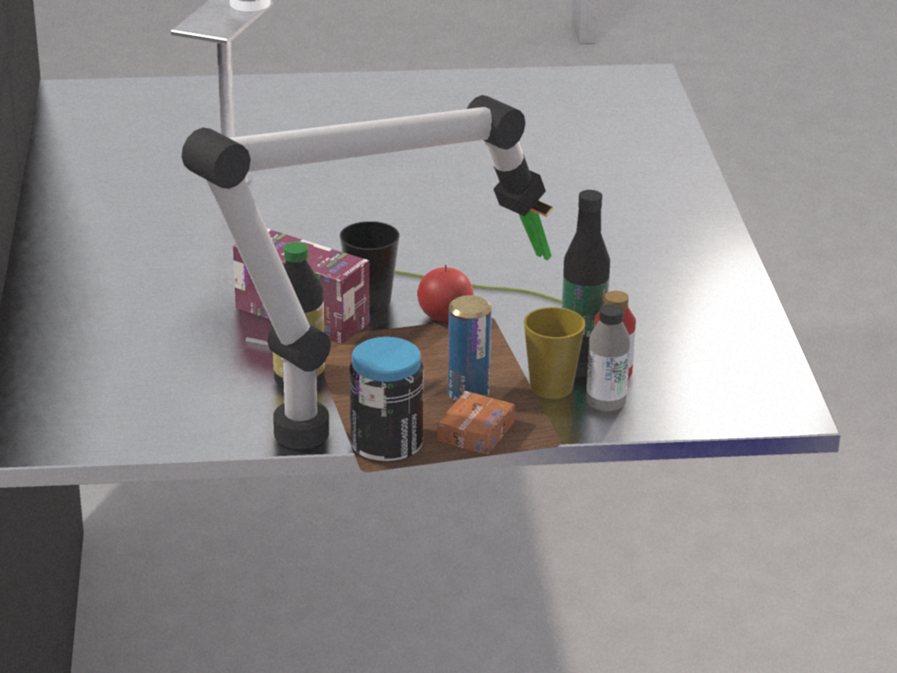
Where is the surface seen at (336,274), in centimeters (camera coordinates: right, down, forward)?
(-14.7, -8.0, 274.7)

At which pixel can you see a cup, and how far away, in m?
[552, 350], 2.629 m

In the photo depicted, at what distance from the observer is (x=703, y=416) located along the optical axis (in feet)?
8.686

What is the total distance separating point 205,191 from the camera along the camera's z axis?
315.9cm

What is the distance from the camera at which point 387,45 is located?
5.983m

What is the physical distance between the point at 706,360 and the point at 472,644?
1126mm

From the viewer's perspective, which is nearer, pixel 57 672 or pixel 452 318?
pixel 452 318

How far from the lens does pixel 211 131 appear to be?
2.315m

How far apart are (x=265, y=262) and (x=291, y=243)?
0.220 m

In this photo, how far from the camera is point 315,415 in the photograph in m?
2.573

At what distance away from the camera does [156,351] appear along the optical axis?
2.766 metres

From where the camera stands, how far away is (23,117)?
3.226 metres

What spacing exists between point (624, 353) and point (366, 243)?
1.459ft

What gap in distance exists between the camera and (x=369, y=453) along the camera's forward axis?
100.14 inches

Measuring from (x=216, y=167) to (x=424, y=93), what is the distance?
122.3 centimetres

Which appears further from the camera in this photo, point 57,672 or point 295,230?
point 57,672

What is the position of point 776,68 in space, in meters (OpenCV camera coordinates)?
(0.915, -0.748, 5.880)
